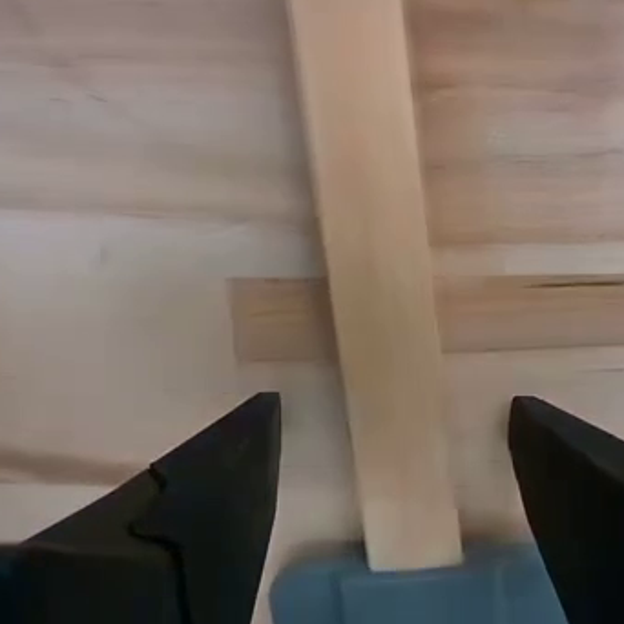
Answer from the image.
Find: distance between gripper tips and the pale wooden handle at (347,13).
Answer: ~6.8 cm
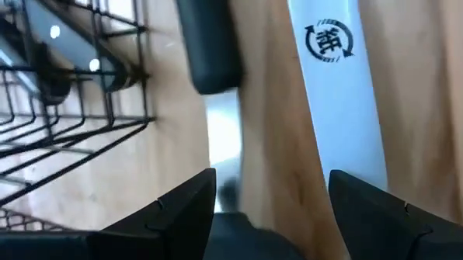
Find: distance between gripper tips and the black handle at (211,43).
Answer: ~7.1 cm
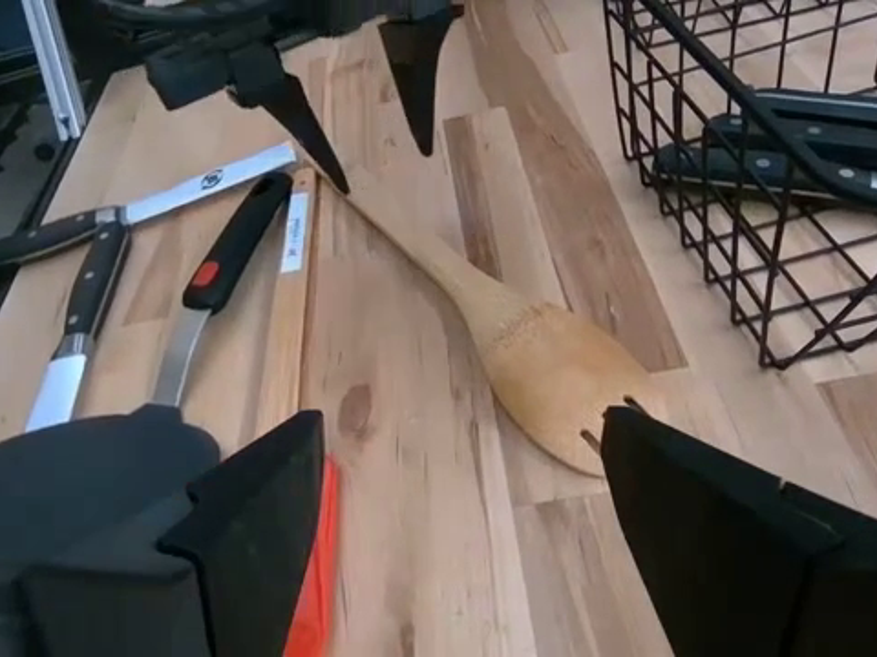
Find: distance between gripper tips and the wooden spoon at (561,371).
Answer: ~16.5 cm
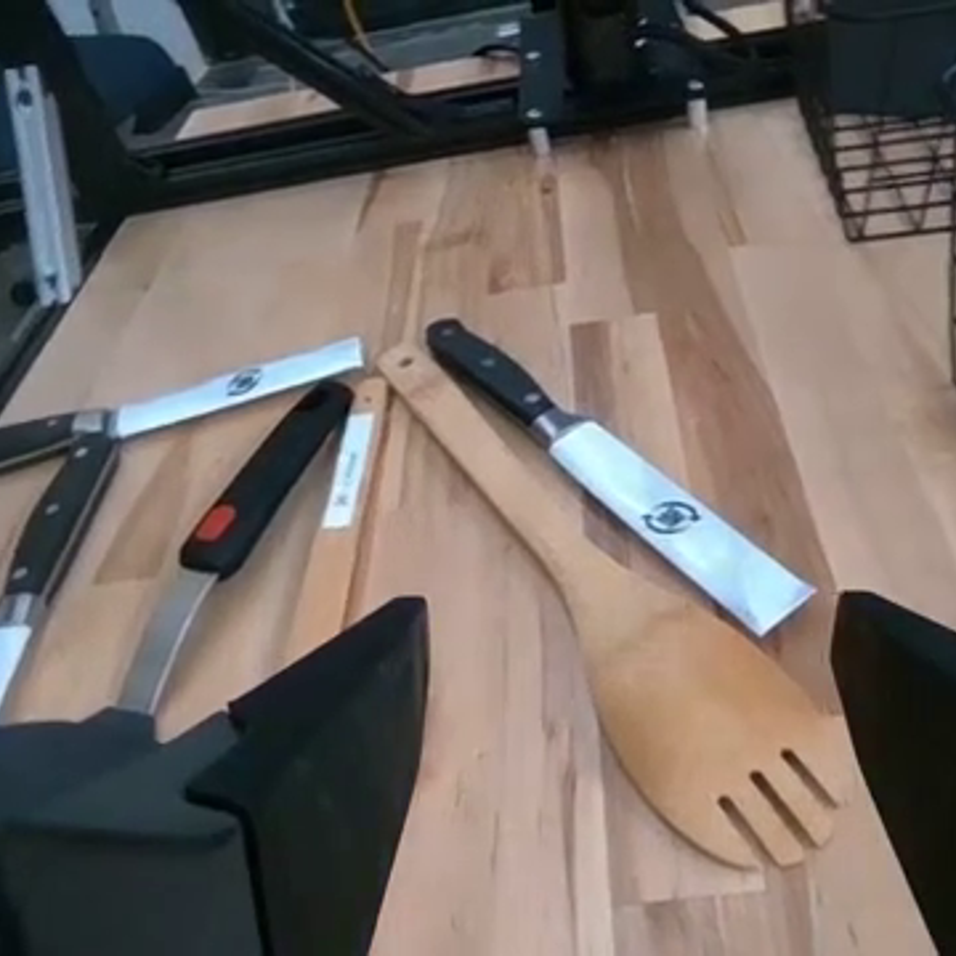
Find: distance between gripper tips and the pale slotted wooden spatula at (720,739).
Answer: ~17.7 cm
